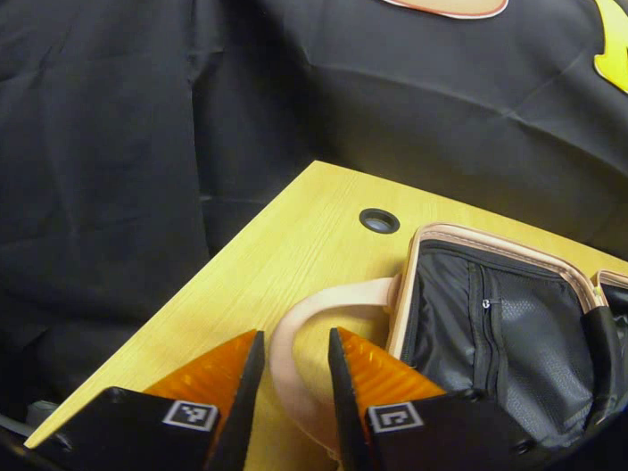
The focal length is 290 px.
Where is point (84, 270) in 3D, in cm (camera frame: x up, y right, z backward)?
(-9.4, -46.4, -43.1)

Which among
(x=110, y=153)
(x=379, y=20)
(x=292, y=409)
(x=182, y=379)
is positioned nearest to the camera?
(x=182, y=379)

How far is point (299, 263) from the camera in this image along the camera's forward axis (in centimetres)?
23.1

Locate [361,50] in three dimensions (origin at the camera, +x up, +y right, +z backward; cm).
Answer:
(29.1, 7.0, -31.1)

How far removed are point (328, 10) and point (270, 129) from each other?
0.246 meters

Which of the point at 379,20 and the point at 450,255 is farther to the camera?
the point at 379,20

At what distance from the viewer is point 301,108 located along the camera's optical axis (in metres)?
0.399

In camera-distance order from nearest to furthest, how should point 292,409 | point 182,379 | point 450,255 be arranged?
point 182,379 < point 292,409 < point 450,255

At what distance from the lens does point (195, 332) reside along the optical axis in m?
0.157

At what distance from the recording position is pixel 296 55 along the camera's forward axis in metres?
0.341

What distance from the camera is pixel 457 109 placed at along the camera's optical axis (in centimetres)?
32.1

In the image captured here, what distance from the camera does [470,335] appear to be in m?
0.157

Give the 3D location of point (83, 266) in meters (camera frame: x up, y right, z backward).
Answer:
(-0.083, -0.460, -0.426)

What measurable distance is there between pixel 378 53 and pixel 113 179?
0.473 metres

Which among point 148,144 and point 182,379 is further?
point 148,144

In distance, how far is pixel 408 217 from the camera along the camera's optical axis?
34.2 centimetres

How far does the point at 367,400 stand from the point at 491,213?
42.4cm

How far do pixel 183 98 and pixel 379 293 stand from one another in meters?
0.433

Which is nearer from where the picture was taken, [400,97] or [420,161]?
[400,97]

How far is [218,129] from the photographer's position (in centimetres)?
43.8

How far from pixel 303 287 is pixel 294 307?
0.115 feet

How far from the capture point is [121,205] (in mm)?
415

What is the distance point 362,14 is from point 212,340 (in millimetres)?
458
